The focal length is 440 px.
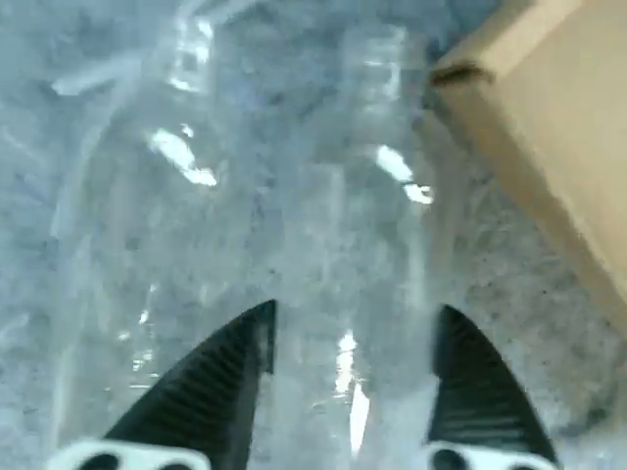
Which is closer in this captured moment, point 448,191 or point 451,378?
point 451,378

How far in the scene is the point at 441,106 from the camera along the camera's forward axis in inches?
4.57

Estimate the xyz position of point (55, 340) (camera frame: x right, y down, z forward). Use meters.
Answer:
(-0.082, 0.032, 0.135)

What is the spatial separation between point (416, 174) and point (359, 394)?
6.5 centimetres

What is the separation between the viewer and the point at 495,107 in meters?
0.079

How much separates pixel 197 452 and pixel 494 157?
0.091 m

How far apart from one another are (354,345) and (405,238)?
33mm

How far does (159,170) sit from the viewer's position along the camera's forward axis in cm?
12.0

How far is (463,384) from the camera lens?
0.303 feet

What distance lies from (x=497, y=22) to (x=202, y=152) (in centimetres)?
7.7

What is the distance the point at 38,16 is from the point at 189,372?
0.097 meters

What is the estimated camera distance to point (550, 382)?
0.138m

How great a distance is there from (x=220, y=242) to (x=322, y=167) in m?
0.035

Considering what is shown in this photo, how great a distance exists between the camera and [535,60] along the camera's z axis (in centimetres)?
11.1

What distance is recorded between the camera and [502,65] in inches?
2.87

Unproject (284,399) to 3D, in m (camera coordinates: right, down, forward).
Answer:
(-0.012, 0.049, 0.131)

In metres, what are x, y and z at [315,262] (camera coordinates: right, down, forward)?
(-0.002, 0.008, 0.124)

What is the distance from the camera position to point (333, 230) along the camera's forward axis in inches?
4.84

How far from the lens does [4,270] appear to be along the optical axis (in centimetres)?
13.0

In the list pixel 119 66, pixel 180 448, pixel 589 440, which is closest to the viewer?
pixel 180 448

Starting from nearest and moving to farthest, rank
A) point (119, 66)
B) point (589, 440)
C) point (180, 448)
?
1. point (180, 448)
2. point (119, 66)
3. point (589, 440)

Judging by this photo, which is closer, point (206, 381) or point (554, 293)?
point (206, 381)
